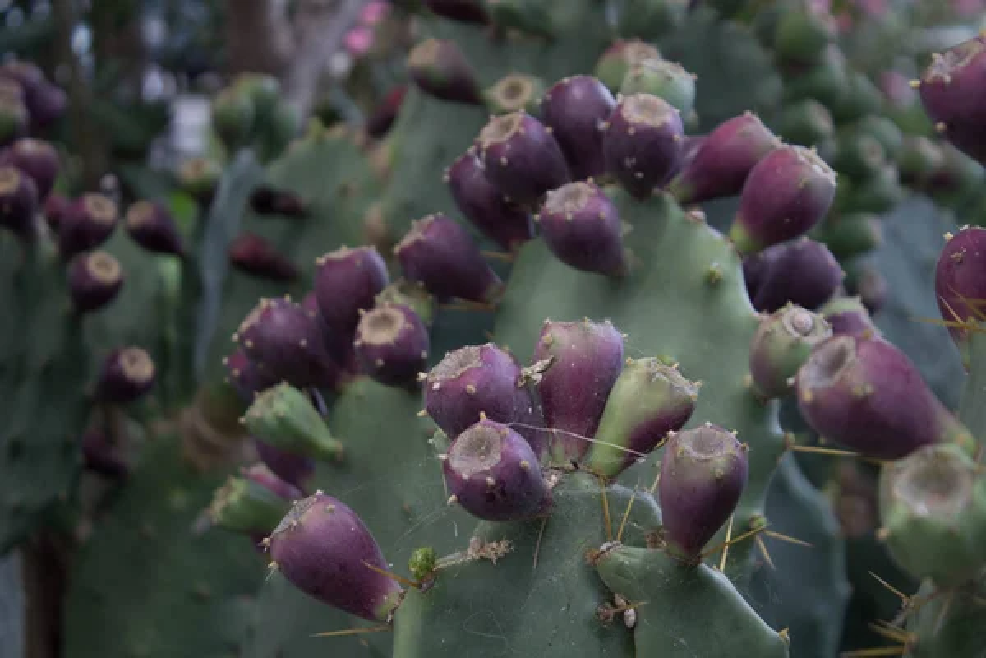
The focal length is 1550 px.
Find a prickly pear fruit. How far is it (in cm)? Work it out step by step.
Position in the image: (871, 398)
Edges: (802, 366), (970, 443)
Apparent size = sqrt((970 - 802)^2 + (443 - 366)^2) = 185 px
Physical size ≈ 6.3 cm
Distance = focal length * physical size / apparent size = 1550 * 6.3 / 185 = 52.8 cm
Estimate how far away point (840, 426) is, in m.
0.53
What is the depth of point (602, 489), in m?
0.63
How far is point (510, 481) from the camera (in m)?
0.58
